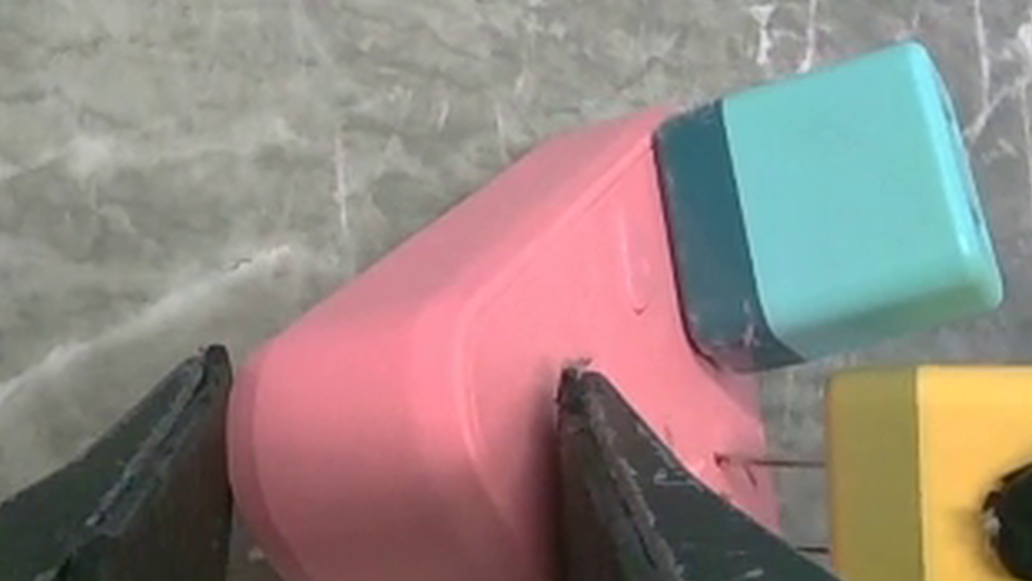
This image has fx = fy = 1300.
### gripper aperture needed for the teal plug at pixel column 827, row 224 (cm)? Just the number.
4.4

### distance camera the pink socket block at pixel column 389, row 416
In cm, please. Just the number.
13.2

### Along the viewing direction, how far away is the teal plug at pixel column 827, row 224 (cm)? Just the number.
19.2

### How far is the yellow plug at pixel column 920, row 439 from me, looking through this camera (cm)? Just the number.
17.7

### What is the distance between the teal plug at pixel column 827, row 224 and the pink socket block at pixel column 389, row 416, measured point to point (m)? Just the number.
0.089

